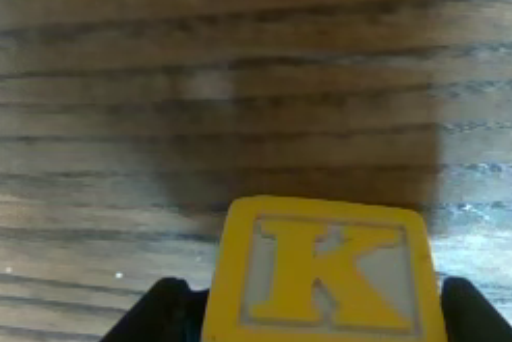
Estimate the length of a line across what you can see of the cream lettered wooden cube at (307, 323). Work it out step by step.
Actual span ≈ 2.8 cm
Opposite edges: (204, 323), (442, 323)
Span in pixels = 442 − 204 = 238 px
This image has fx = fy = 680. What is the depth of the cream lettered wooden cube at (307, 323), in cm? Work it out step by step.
Distance from the camera = focal length × actual span / span in pixels = 680 × 2.8 / 238 = 8.0 cm
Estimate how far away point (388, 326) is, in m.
0.077
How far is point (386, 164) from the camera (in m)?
0.101
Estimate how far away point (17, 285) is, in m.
0.115
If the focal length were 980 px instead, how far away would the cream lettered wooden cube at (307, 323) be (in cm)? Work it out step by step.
Distance from the camera = focal length × actual span / span in pixels = 980 × 2.8 / 238 = 11.5 cm
